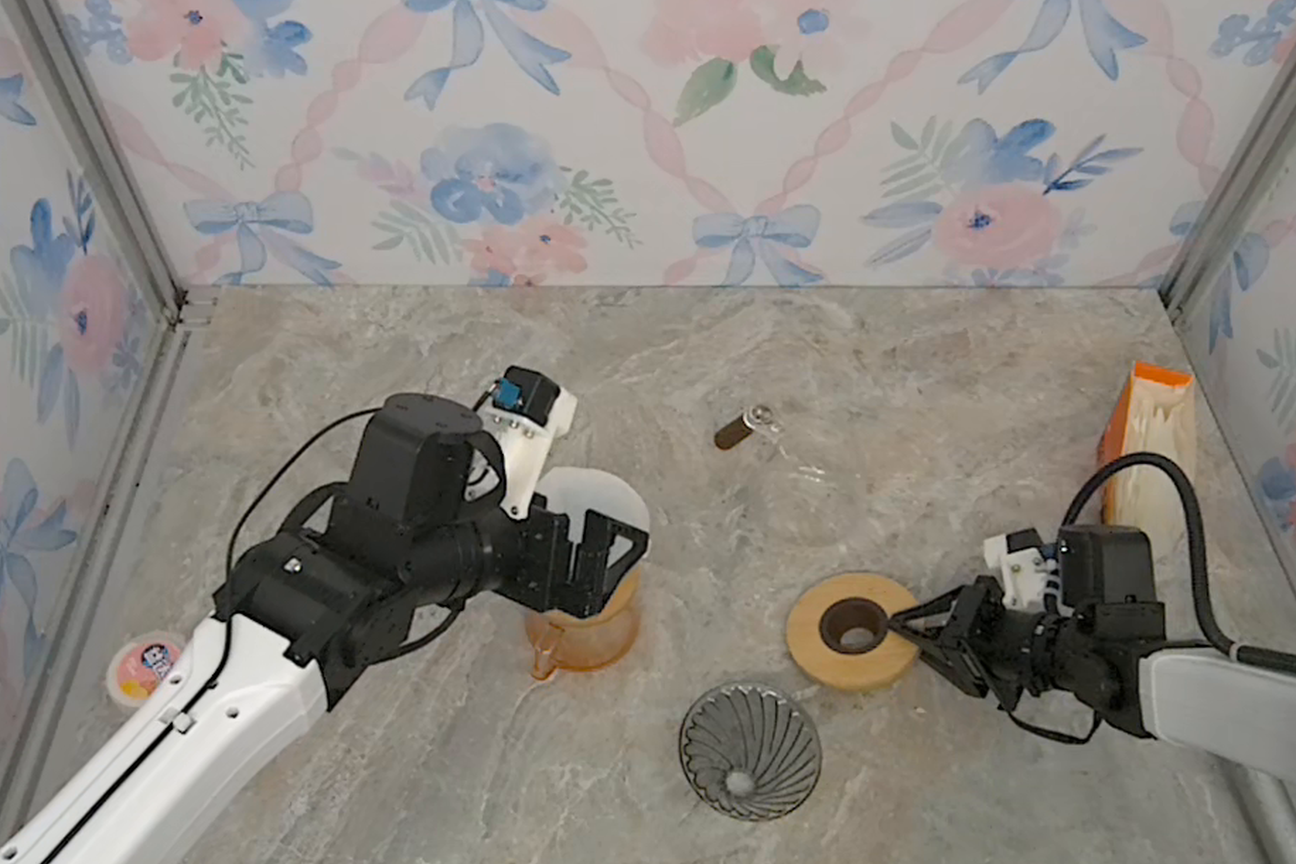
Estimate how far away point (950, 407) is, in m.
1.14
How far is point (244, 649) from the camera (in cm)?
50.7
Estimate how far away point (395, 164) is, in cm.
113.5
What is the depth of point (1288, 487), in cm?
107.9
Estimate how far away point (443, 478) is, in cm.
58.4
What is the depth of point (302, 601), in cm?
53.2
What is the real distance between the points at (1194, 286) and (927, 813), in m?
0.73
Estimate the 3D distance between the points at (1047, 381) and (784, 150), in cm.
38.4
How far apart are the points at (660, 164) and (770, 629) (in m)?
0.50
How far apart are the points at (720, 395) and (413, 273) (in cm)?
39.2
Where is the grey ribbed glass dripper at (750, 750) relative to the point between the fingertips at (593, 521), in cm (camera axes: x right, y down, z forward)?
12.6, 19.7, 9.5
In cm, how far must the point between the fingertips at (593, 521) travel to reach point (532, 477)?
10.7
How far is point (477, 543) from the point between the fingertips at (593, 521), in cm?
14.2
